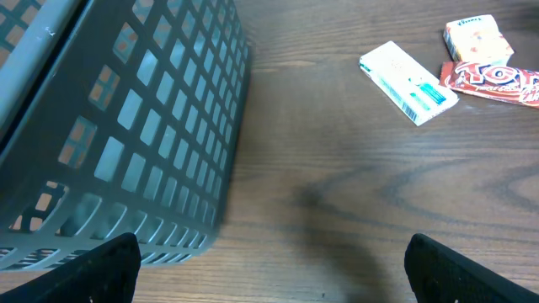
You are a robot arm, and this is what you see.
Does the end effector need a leftward or rightward shift to align with the grey basket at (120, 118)? left
What is the forward (approach-axis) distance from the jaw tips to the grey basket? Report lengths in cm. A rough figure will do. approximately 9 centimetres
